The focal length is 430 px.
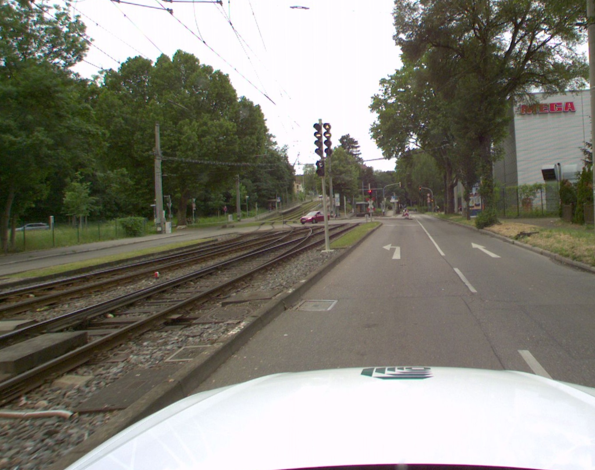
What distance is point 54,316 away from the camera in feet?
26.0

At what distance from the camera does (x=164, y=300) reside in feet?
28.3

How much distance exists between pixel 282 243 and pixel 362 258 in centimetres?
1051

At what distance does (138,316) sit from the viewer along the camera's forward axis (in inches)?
290

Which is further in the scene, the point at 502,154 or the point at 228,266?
the point at 502,154

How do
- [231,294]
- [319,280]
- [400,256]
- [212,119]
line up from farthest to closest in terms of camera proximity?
[212,119] > [400,256] > [319,280] > [231,294]

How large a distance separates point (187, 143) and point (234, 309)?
47.0 meters

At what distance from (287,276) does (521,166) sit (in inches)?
1521

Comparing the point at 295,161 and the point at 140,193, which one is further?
the point at 140,193

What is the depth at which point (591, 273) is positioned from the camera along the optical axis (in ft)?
26.7

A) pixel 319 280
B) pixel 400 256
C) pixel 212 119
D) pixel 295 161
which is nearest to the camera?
pixel 319 280

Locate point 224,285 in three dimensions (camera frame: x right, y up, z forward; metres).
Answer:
(-1.33, -0.97, 9.15)

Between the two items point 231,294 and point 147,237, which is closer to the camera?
point 231,294

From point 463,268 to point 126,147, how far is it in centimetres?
5190

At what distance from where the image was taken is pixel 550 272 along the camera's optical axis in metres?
8.59

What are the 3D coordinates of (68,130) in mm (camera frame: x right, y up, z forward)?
(-11510, 5520, 25180)

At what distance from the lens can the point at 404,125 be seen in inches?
1939

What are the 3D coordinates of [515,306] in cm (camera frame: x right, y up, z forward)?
(326, -108, 592)

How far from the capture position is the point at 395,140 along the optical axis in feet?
141

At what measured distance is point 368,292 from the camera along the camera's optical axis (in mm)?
7601

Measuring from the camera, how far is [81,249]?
29599 millimetres

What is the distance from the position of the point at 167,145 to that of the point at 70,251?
89.2ft

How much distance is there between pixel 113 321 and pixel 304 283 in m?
3.01
